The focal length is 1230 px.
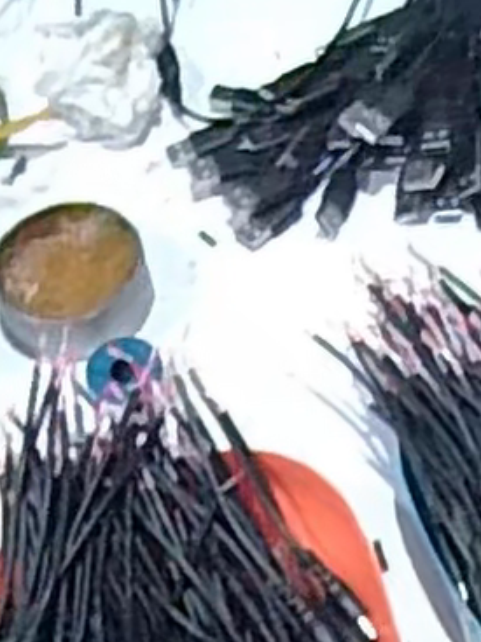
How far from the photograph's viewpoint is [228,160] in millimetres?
564

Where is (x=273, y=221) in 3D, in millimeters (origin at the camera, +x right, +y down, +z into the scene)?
(15, -44, 548)

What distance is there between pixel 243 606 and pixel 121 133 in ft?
0.84

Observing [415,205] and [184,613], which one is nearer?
[184,613]

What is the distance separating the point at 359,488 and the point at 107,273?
0.14 m

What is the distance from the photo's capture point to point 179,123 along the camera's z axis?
0.59 meters

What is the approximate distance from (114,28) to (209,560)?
0.945 ft

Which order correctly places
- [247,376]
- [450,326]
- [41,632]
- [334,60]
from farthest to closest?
[334,60] → [247,376] → [450,326] → [41,632]

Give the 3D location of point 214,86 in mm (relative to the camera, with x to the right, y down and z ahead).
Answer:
(-12, -110, 594)

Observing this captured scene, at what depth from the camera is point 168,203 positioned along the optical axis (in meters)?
0.56

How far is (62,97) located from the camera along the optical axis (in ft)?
1.93

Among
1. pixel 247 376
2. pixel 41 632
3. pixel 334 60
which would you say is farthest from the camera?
pixel 334 60

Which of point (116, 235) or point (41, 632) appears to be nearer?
point (41, 632)

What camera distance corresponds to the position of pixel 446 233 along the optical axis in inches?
21.00

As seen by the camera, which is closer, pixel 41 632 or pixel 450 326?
pixel 41 632

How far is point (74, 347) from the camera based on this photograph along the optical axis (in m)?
0.51

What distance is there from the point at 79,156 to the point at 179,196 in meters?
0.06

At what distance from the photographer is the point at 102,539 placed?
41.8 cm

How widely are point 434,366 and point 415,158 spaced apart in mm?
127

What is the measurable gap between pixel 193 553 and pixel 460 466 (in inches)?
3.85

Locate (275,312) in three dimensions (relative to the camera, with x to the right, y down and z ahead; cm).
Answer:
(1.5, -0.3, 52.5)

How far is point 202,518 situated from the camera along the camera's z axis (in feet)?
1.42

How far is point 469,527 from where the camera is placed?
0.41 metres
